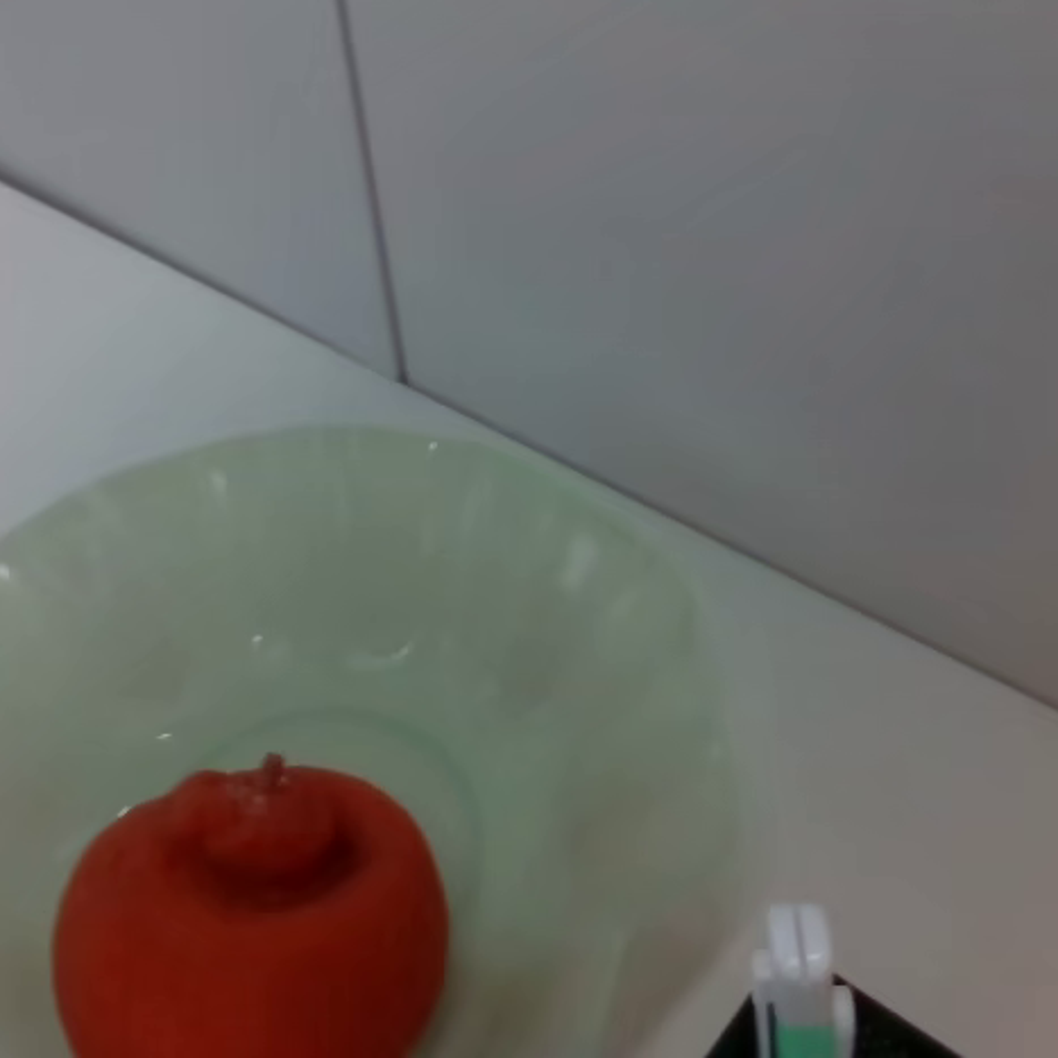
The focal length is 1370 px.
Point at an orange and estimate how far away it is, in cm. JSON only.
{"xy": [252, 923], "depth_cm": 28.0}
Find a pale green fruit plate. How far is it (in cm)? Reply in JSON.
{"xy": [540, 630], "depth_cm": 38.6}
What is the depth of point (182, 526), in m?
0.375
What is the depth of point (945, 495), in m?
0.352
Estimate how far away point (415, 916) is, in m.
0.298
